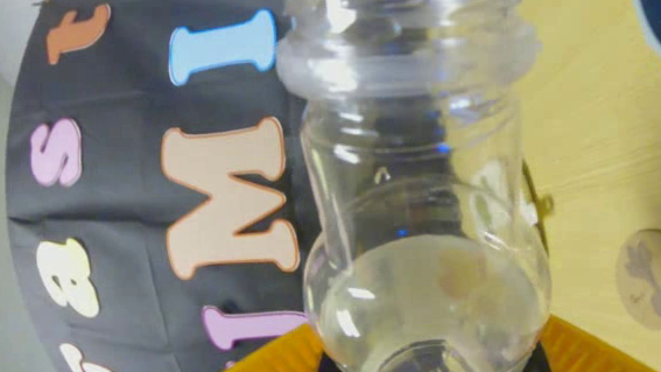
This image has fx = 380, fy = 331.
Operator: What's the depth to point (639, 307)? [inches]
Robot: 8.4 in
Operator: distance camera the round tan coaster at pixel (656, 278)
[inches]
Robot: 7.7 in
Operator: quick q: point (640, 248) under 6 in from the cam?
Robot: nope
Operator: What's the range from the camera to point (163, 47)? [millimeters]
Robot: 911 mm
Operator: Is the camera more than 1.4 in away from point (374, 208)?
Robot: yep
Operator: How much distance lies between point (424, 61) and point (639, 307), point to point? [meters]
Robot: 0.302 m
